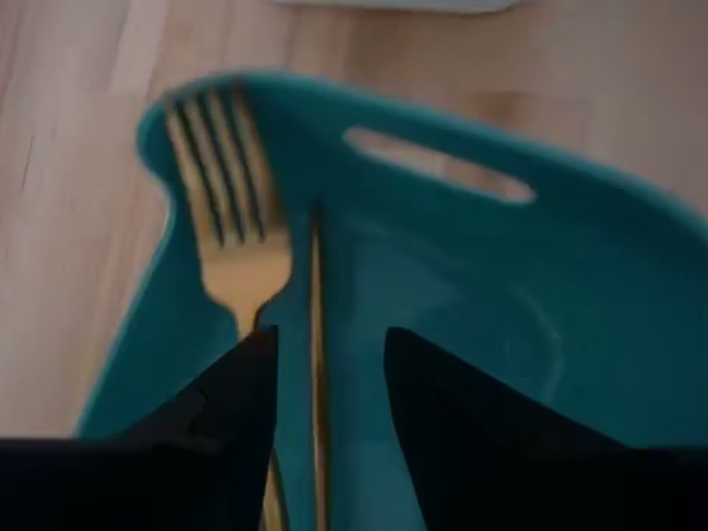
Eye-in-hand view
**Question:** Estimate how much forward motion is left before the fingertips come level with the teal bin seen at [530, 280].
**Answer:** In the pointing direction, the distance still to close between the jaws and the teal bin seen at [530, 280] is 5.2 cm.

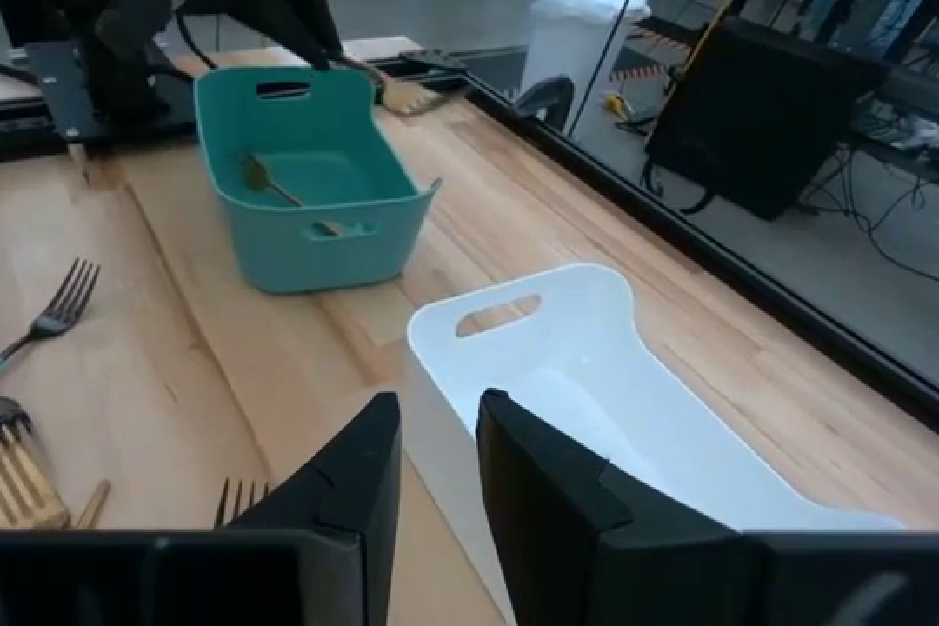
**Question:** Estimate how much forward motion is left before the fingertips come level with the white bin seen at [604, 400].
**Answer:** In the pointing direction, the distance still to close between the jaws and the white bin seen at [604, 400] is 20.4 cm.

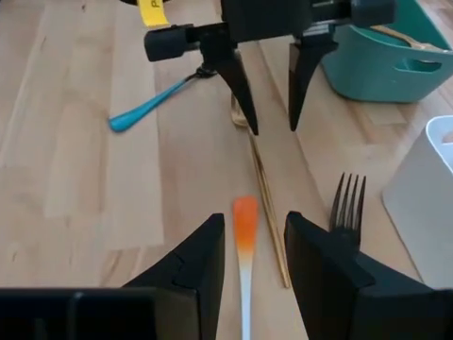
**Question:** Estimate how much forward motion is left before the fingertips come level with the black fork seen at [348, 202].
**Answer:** In the pointing direction, the distance still to close between the jaws and the black fork seen at [348, 202] is 15.1 cm.

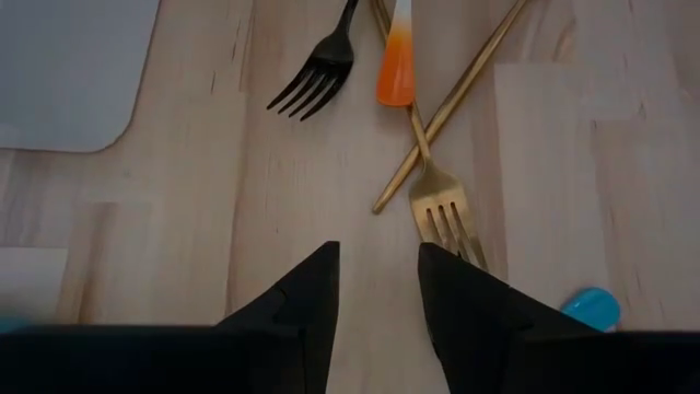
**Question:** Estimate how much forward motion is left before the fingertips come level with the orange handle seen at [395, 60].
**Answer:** In the pointing direction, the distance still to close between the jaws and the orange handle seen at [395, 60] is 9.6 cm.

